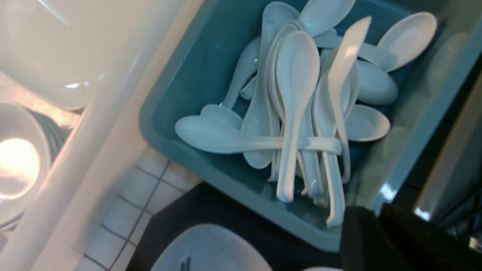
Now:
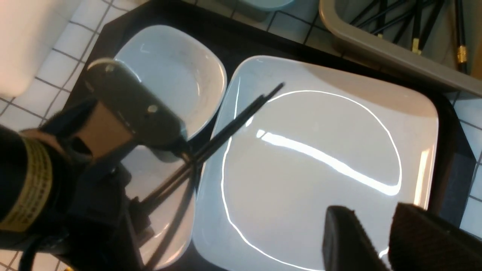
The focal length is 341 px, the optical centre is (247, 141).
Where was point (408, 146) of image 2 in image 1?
out of view
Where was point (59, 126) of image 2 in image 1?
moved
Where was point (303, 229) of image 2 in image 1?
out of view
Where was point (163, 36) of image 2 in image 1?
[211, 237]
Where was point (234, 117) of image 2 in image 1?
out of view
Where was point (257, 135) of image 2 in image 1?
out of view
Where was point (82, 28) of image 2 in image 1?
[130, 205]
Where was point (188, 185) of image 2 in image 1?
out of view
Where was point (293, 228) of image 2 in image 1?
out of view
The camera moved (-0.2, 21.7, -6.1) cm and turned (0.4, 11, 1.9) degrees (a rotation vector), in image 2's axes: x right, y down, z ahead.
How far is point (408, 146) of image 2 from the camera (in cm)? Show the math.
Match in image 1: out of view, so can't triangulate
Estimated depth ≈ 38.3 cm
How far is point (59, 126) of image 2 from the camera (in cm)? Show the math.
Match in image 1: it moved, so can't triangulate
Estimated depth ≈ 20.8 cm
